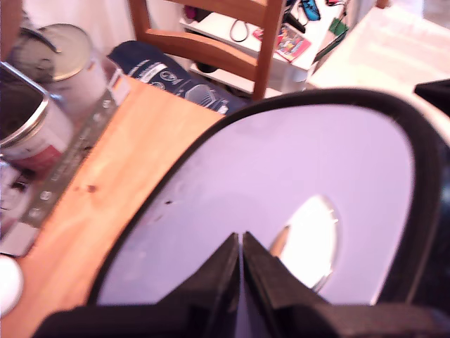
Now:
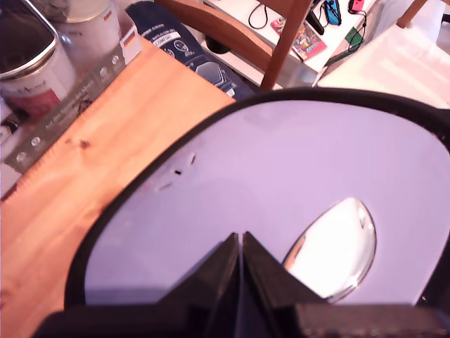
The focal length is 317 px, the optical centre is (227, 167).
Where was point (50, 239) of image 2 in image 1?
[76, 285]
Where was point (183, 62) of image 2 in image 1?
[172, 91]
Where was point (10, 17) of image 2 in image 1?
[3, 88]
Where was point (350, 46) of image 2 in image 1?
[336, 36]
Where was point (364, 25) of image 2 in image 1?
[345, 14]
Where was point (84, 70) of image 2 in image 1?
[79, 119]
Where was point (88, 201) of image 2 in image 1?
[104, 242]
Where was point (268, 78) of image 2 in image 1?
[258, 87]
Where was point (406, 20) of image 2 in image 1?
[384, 0]
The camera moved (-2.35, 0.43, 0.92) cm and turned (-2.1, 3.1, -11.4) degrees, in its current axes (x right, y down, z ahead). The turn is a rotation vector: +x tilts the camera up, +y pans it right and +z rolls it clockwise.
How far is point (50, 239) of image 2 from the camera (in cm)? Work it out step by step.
Same point in image 1: (76, 285)
Lens distortion: small
Without the rotation = (76, 285) rotated by (2.1, -3.1, 11.4) degrees = (36, 241)
Shift in x = 36 - 50 = -14 px
Pixels from centre = 36 - 227 = -191 px
Depth = (focal length * move right - pixels from centre * move ahead) / shift = (317 * (-2.35) - (-191) * 0.92) / (-14) = (-744.95 - (-175.72)) / (-14) = -569.23 / (-14) = 40.7 cm
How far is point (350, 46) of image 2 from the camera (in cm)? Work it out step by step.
Same point in image 1: (336, 36)
Lens distortion: small
Without the rotation = (336, 36) rotated by (2.1, -3.1, 11.4) degrees = (343, 47)
Shift in x = 343 - 350 = -7 px, too small to triangulate
Depth by eye ≈ 121.2 cm
